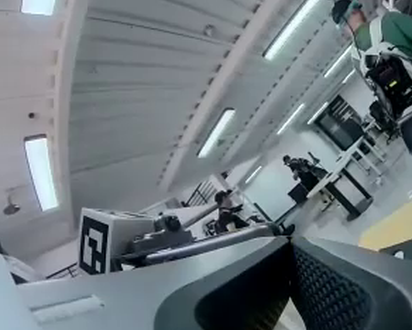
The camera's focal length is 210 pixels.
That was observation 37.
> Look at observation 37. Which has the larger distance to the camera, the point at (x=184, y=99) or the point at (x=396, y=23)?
The point at (x=184, y=99)
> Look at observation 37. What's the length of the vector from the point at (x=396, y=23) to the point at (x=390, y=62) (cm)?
About 25 cm
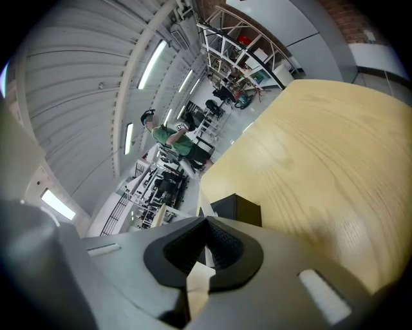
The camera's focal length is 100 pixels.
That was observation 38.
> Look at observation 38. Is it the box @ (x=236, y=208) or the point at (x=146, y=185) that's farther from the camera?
The point at (x=146, y=185)
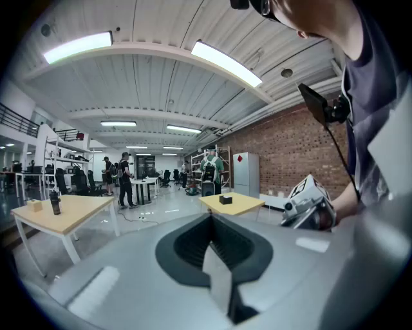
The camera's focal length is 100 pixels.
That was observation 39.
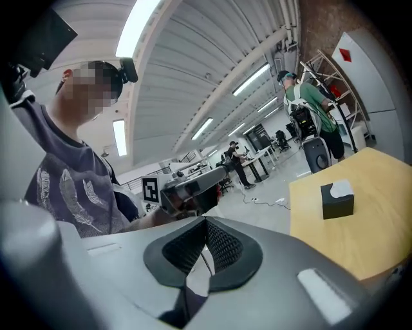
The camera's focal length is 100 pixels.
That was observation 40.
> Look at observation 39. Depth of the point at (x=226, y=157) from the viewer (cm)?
About 382 cm
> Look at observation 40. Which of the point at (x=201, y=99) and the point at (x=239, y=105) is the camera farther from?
The point at (x=239, y=105)
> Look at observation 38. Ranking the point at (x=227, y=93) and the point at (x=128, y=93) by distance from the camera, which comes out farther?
The point at (x=227, y=93)
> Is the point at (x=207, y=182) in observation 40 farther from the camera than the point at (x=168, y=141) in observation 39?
Nope
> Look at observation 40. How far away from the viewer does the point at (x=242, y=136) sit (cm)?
About 460 cm
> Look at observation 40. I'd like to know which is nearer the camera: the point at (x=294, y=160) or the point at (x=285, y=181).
The point at (x=285, y=181)
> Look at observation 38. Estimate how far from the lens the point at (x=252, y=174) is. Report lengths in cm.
About 23 cm
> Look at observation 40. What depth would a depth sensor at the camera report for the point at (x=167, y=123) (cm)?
About 252 cm
